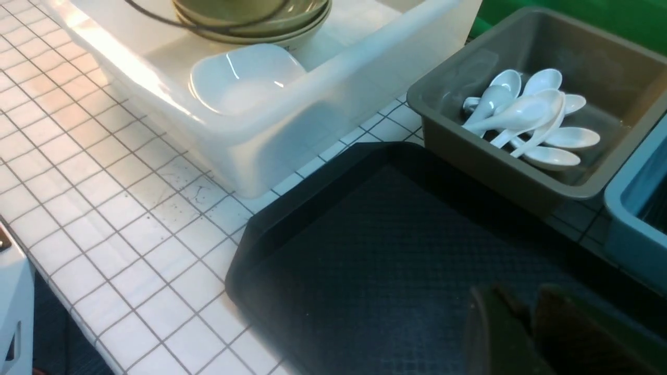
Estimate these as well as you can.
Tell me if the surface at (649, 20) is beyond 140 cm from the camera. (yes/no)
no

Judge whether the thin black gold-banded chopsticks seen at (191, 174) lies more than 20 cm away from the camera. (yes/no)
I can't see the thin black gold-banded chopsticks here.

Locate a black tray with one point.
(375, 249)

